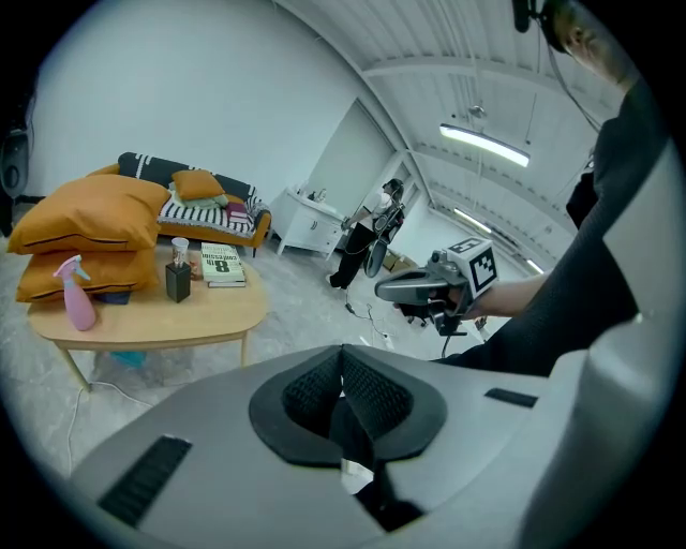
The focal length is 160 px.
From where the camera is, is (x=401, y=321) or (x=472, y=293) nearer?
(x=472, y=293)

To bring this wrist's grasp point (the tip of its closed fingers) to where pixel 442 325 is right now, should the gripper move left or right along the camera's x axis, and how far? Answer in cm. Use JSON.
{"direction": "right", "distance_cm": 16.4}

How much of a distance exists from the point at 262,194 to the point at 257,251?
0.760m

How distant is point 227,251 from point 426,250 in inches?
203.31

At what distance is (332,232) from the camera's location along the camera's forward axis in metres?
2.476

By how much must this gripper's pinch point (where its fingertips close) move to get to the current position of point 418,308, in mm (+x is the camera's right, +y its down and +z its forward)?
(128, 14, 152)

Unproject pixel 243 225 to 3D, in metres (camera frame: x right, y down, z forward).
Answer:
(-0.924, -0.423, 1.384)

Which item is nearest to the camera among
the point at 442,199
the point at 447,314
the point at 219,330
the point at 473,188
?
the point at 447,314

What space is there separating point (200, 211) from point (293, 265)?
1.208 meters

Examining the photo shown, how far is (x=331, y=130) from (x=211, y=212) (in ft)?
6.215

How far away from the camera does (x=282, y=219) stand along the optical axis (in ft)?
6.732

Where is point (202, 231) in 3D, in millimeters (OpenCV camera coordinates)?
(-1192, -335, 1120)

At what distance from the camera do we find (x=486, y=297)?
0.202 meters

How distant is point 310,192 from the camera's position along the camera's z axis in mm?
2432

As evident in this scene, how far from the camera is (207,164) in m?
1.257

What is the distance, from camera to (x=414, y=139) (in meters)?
2.539

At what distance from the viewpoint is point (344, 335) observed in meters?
1.470

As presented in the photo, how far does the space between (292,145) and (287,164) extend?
0.840ft

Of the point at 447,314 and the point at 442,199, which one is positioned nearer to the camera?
the point at 447,314

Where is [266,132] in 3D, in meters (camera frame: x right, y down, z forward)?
(-0.854, -1.588, 1.427)

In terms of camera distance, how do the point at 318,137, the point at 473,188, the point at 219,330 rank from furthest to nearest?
the point at 473,188 > the point at 318,137 > the point at 219,330

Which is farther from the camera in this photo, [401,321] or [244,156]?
[401,321]

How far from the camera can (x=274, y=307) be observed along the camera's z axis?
51.38 inches

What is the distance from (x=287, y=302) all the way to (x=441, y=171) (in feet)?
13.699

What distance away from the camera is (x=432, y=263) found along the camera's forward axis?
0.263 m

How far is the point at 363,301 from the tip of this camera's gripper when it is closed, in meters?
2.136

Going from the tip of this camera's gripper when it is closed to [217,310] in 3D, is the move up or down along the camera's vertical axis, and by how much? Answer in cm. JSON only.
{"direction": "down", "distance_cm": 9.4}
